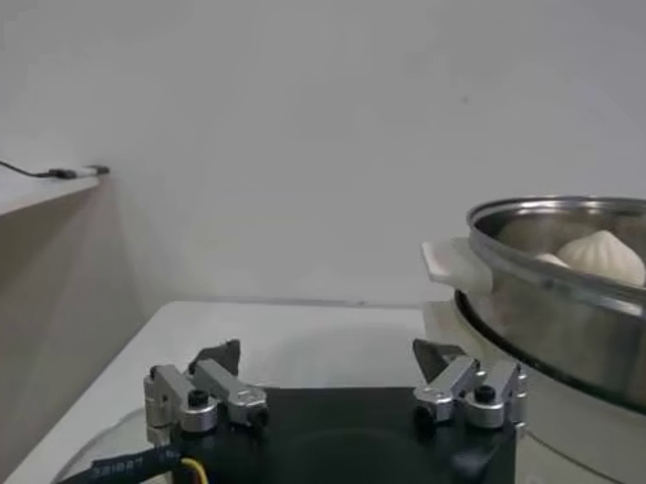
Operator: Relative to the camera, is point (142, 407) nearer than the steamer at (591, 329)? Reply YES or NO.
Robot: NO
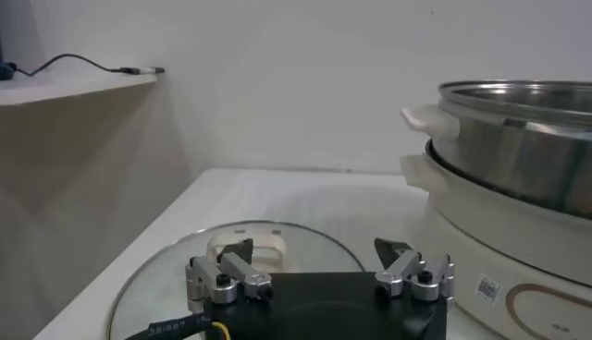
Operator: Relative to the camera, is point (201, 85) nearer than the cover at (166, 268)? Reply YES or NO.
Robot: NO
